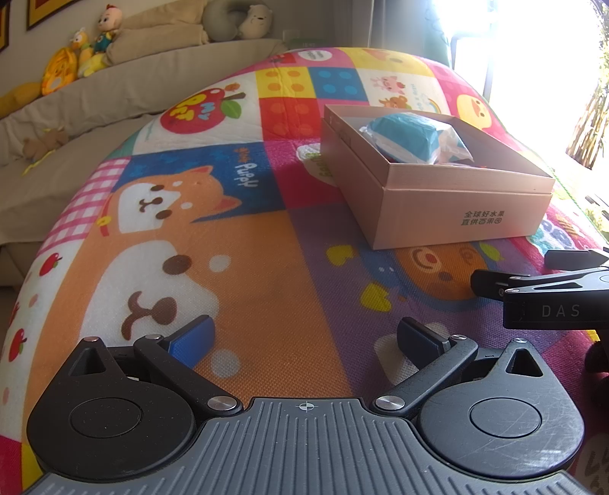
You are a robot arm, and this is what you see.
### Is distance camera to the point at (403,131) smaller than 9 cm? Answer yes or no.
No

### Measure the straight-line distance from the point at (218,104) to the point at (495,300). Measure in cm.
Approx. 45.8 cm

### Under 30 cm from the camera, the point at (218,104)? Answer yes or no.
No

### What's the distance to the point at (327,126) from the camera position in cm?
Approx. 30.4 cm

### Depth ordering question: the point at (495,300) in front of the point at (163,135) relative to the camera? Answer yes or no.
Yes

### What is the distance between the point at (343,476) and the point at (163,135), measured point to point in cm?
Approx. 45.6 cm

